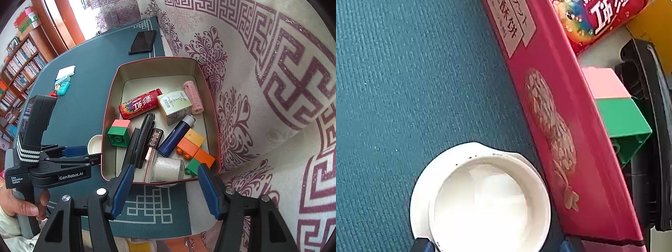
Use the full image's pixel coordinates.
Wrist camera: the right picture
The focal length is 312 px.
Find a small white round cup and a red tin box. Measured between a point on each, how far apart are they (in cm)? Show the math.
Small white round cup: pixel (482, 215), depth: about 12.0 cm
Red tin box: pixel (551, 91), depth: about 11.1 cm
Gap in the image plane: about 5.3 cm
Depth gap = 12.0 - 11.1 = 0.9 cm
Straight-line distance = sqrt(gap in the image plane^2 + depth gap^2) = sqrt(5.3^2 + 0.9^2) = 5.4 cm
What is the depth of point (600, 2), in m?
0.14
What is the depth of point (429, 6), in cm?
15.2
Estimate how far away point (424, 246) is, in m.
0.11
